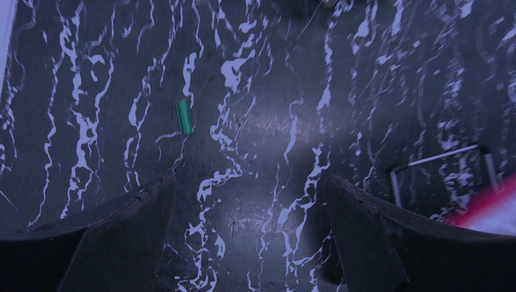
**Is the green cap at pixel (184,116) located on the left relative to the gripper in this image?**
yes

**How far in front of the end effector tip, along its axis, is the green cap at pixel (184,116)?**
15.1 cm

